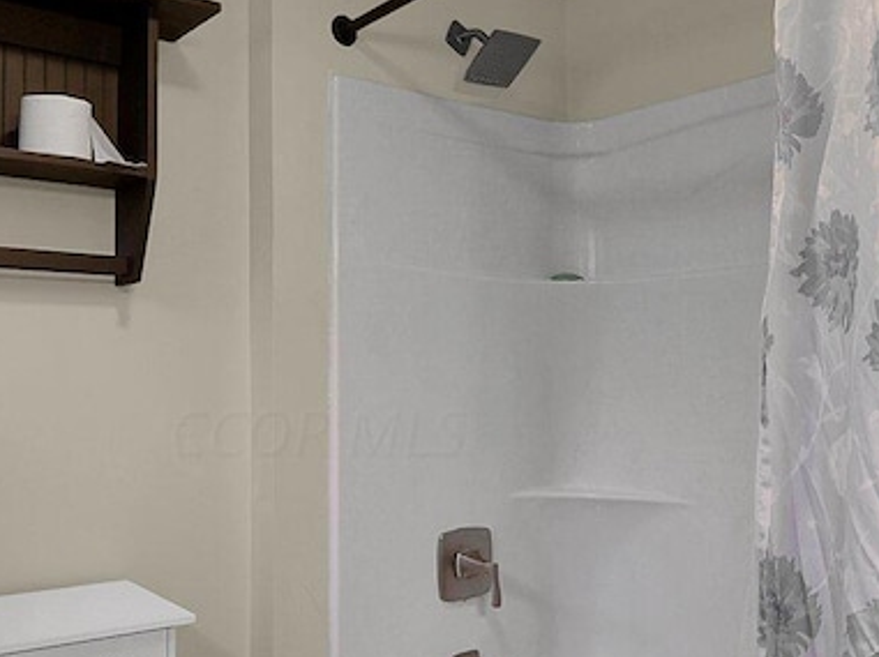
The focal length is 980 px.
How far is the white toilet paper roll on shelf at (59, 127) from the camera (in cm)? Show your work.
Edges: (17, 128), (93, 127)
Actual size ≈ 14.4 cm
Size in the image = √((93 − 17)² + (128 − 127)²) = 76 px
Depth = focal length × actual size / size in the image = 980 × 14.4 / 76 = 185.7 cm
